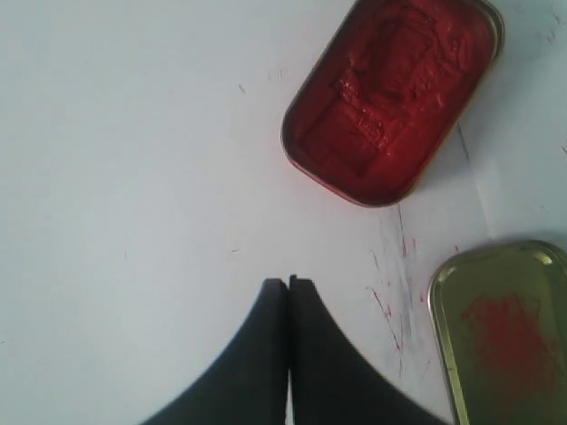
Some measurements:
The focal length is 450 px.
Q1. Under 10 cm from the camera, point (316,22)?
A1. No

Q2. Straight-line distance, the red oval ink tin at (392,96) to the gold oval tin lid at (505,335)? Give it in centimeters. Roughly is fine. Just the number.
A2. 15

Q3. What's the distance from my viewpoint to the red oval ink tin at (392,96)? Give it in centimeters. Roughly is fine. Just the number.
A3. 26

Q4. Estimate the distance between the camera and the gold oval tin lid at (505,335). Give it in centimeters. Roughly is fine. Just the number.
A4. 26

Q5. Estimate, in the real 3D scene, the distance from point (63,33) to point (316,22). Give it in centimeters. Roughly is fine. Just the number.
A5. 16

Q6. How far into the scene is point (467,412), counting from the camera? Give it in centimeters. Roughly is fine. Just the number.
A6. 26

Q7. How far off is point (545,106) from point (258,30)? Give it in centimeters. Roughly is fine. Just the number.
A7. 17

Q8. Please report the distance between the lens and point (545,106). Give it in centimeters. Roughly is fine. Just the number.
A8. 26

